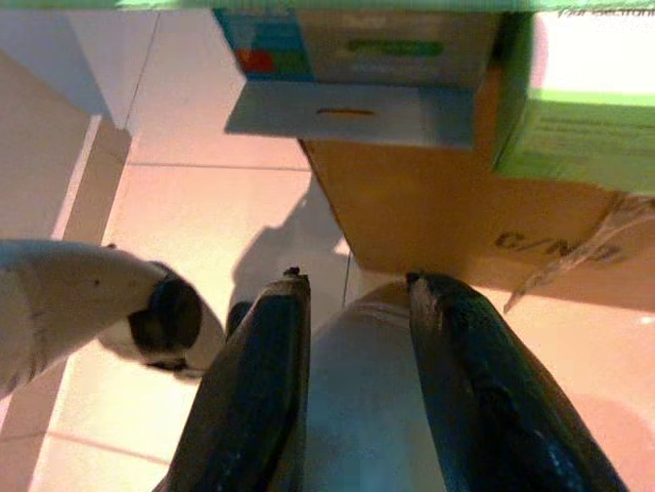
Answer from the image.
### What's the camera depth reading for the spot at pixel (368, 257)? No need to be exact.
584 millimetres.

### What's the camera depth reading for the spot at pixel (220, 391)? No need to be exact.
62 millimetres.

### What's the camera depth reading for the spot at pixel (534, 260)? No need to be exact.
443 millimetres.

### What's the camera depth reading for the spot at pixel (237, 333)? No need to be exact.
72 millimetres.

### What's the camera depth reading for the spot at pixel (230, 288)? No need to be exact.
724 millimetres.

